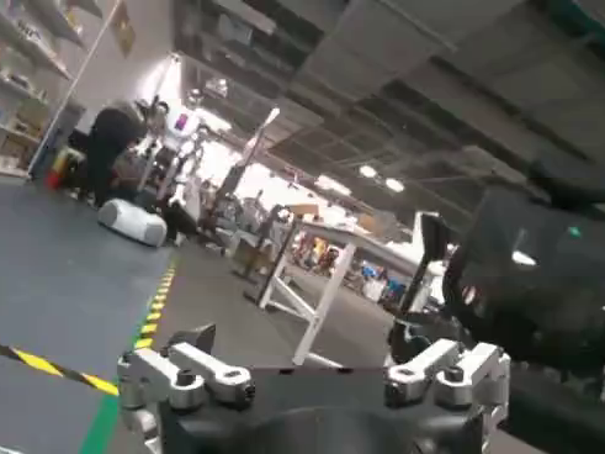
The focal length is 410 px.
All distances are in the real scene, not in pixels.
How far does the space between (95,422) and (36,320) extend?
574 millimetres

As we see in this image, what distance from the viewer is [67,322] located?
4.675ft

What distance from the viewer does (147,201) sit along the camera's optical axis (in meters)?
4.34

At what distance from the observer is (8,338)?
1.13 m

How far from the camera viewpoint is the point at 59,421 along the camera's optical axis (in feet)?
2.93

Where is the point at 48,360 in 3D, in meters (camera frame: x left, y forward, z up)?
(0.718, 1.114, -0.377)

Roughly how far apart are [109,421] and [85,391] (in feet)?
0.43

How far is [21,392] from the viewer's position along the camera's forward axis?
3.040ft

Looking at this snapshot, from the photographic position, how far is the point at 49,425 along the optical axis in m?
0.86

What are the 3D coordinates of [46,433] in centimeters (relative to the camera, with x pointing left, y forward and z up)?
(54.5, 83.2, -43.7)

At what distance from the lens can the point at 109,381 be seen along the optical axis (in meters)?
1.17

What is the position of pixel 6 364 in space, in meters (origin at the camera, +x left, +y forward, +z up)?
(0.763, 1.010, -0.353)

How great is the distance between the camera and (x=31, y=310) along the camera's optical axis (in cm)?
138.5

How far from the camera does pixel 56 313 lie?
57.10 inches

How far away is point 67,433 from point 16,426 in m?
0.10
